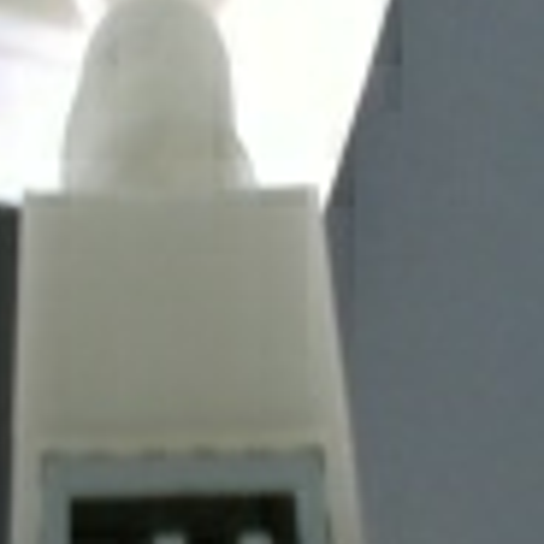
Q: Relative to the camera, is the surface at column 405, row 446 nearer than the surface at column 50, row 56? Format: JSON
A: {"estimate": false}
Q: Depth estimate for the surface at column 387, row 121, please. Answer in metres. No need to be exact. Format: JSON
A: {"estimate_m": 0.21}
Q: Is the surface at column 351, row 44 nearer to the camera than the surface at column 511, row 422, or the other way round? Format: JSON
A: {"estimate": "surface at column 351, row 44"}
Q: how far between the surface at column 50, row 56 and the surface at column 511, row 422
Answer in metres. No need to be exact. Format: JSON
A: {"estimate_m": 0.16}
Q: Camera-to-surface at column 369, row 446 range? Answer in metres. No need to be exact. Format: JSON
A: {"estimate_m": 0.27}
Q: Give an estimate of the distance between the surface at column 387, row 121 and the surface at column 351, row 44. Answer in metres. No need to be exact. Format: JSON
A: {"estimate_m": 0.05}
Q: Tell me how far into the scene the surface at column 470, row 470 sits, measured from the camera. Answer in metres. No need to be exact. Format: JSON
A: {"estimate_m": 0.28}
